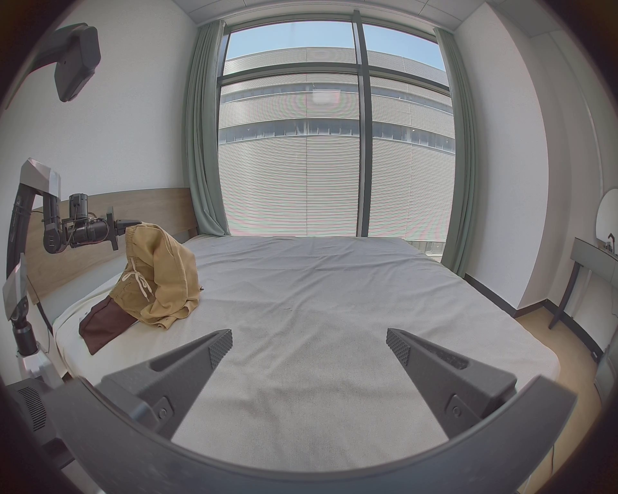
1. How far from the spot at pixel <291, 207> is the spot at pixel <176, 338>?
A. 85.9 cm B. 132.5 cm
B
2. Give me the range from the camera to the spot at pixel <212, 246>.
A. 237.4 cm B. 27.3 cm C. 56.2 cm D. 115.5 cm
D
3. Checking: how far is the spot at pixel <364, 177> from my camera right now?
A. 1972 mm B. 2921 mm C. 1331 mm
C
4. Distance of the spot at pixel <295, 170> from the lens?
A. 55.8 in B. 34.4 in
A
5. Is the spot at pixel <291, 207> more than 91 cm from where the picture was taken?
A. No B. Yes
B
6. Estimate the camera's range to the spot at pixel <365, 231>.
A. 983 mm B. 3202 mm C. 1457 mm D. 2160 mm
C
